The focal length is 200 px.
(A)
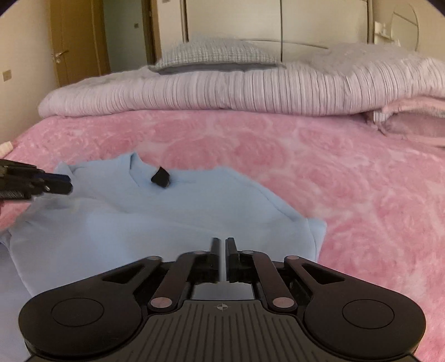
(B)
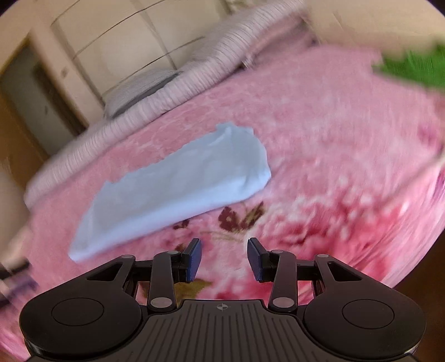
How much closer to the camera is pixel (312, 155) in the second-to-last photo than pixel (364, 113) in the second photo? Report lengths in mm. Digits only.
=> 47
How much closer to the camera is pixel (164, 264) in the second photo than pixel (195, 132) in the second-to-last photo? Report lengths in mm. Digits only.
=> 257
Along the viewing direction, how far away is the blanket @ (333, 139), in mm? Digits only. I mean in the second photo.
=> 313
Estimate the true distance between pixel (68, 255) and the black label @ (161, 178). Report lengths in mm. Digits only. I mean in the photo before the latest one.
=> 116
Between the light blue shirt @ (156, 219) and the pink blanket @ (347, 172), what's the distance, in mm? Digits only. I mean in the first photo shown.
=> 241
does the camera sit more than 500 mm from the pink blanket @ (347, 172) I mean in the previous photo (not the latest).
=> Nope
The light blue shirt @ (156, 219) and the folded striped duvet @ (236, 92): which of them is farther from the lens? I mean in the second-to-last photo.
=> folded striped duvet
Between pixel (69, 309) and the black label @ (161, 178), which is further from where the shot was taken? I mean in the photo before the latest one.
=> black label @ (161, 178)
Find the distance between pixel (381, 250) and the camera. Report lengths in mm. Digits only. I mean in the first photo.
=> 152
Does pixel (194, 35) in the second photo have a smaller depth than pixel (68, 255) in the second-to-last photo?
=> Nope
